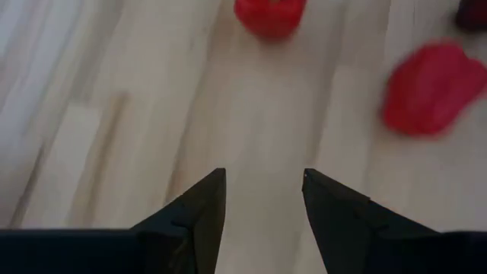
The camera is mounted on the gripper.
### Distance from the jaw tips to the red pepper at (x=438, y=80) along the approach axis (mm)? No need to be exact. Return JSON.
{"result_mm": 106}

### What planar nudge makes the fingers point straight at the red pepper at (x=438, y=80) (mm)? No need to be exact. Return JSON. Use signs: + is right and down.
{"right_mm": 147, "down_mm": -33}

